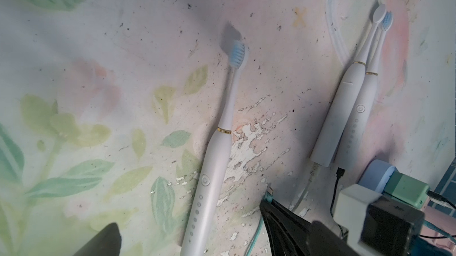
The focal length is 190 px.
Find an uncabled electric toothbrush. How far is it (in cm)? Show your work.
Pixel: (219, 148)
Opposite edges: (206, 151), (229, 157)
Apparent size = sqrt((229 - 206)^2 + (157 - 151)^2) = 24 px
Physical size: about 2.3 cm
Distance from the camera = focal length * physical size / apparent size = 190 * 2.3 / 24 = 18.2 cm
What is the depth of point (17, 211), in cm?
13.6
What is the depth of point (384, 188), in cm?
35.1
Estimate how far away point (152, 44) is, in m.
0.149
